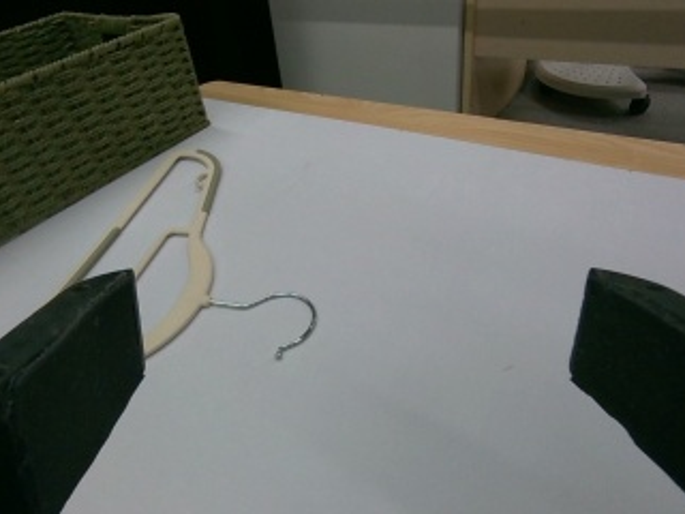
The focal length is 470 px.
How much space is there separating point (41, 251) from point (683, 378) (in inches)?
17.29

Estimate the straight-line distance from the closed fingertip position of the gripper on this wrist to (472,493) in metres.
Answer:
0.142

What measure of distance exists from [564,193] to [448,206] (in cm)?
8.5

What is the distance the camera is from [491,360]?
25.3cm

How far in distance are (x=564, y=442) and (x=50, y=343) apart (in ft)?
0.724

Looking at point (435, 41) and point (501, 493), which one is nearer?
point (501, 493)

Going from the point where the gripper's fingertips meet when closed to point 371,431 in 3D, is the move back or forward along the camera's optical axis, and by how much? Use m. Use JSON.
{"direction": "forward", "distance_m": 0.117}

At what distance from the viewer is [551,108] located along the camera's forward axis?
180.1 cm

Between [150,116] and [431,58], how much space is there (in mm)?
1219

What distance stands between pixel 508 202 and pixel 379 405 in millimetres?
198

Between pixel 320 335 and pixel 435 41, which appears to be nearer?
pixel 320 335

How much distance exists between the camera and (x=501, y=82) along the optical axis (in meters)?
1.745

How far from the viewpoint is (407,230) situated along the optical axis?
34.8 centimetres

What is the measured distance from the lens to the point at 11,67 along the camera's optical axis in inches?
22.27

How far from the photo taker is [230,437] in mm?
234

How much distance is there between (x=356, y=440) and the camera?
22.7 cm

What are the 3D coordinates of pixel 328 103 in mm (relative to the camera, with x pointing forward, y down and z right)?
(596, -196, -19)

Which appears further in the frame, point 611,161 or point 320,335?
point 611,161

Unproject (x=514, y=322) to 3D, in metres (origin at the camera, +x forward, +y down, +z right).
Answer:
(0.272, 0.037, 0.098)

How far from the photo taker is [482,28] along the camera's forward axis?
1.388 meters

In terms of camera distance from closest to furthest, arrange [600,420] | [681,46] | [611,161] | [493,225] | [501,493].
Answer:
[501,493] → [600,420] → [493,225] → [611,161] → [681,46]

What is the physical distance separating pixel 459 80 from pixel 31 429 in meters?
1.596

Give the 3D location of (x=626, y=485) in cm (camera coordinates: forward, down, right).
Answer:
(20.0, 9.5, 11.8)

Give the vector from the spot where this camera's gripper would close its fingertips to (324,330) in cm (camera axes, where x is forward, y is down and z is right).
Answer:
(16.9, 3.8, -1.3)

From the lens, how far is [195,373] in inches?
10.53

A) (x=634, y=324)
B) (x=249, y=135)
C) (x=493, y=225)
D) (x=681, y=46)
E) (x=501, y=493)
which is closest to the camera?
(x=634, y=324)

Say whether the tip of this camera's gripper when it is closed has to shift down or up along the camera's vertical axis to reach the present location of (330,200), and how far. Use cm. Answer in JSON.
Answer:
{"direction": "up", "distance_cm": 5.4}
